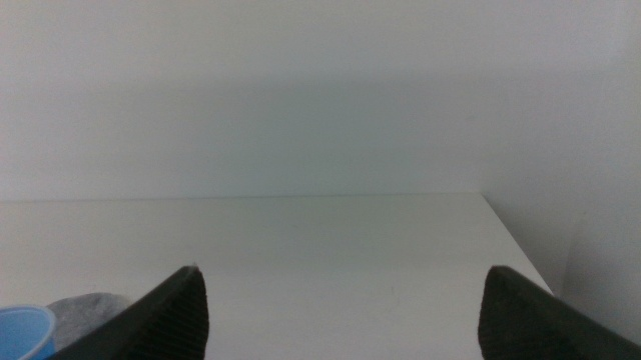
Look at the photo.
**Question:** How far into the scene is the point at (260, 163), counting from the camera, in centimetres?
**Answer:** Its depth is about 64.5 centimetres.

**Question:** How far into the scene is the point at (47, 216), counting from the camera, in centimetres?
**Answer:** Its depth is about 63.6 centimetres.

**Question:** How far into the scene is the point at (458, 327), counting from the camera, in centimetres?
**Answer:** Its depth is about 39.5 centimetres.

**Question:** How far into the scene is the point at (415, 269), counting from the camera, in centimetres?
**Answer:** Its depth is about 48.3 centimetres.

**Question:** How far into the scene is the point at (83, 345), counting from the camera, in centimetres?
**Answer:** Its depth is about 7.9 centimetres.

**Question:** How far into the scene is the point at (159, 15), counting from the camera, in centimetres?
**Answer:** Its depth is about 57.3 centimetres.

